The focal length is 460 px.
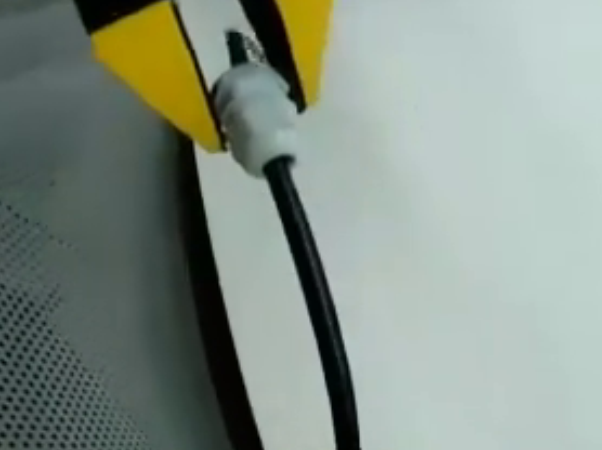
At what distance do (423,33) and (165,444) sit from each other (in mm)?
385

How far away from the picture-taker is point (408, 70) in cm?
35.5

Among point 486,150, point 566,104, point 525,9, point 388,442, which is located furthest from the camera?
point 525,9

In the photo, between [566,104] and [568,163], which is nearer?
[568,163]

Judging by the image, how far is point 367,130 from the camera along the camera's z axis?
12.39 inches

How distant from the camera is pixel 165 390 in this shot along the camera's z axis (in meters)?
0.217

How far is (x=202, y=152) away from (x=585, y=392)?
0.289 m

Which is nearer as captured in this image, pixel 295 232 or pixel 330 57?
pixel 295 232

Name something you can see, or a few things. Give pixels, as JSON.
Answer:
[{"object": "black cable", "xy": [319, 301]}, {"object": "white cable gland", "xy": [254, 113]}]

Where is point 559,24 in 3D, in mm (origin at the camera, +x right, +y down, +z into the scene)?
(301, -252, 452)

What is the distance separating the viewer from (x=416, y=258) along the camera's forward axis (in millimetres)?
267

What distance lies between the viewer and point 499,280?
10.46 inches

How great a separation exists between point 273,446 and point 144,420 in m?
0.067

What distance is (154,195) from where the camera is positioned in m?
0.274

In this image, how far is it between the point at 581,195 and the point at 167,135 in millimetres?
313

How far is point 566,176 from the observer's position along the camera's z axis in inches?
12.59

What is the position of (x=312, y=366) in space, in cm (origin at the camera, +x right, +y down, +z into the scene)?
(0.5, 7.3, 22.9)

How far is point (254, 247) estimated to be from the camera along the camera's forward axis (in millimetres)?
260
